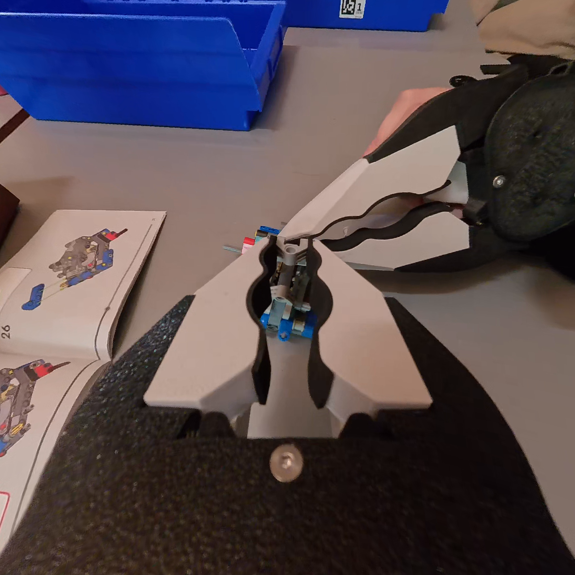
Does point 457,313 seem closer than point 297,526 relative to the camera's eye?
No

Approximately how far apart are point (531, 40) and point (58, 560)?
1274 millimetres

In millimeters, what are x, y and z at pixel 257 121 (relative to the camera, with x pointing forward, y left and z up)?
(310, 34, 192)

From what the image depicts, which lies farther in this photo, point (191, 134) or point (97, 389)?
point (191, 134)

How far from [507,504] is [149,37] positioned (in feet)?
1.110

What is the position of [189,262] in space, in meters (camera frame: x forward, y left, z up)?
(0.227, 0.080, 0.022)

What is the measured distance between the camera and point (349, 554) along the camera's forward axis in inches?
1.67

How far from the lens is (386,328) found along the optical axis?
0.276 ft

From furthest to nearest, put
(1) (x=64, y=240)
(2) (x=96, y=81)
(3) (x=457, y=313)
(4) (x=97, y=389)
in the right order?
1. (2) (x=96, y=81)
2. (1) (x=64, y=240)
3. (3) (x=457, y=313)
4. (4) (x=97, y=389)

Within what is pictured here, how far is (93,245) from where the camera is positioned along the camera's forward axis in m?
0.230

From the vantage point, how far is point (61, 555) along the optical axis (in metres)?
0.042

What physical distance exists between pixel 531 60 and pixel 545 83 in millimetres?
527

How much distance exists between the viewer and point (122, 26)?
217 millimetres

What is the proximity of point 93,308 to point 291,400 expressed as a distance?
0.494 feet

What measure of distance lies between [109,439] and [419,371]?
72 millimetres

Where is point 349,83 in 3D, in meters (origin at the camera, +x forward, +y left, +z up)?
(0.340, -0.080, 0.262)

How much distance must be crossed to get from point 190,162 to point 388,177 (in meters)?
0.225

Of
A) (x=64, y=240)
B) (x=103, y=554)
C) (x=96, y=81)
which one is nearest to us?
(x=103, y=554)

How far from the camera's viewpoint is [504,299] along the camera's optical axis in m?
0.203

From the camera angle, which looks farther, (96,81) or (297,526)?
(96,81)

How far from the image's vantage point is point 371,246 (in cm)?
15.0

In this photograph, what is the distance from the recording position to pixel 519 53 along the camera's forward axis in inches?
31.12

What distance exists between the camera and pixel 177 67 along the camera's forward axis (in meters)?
0.243
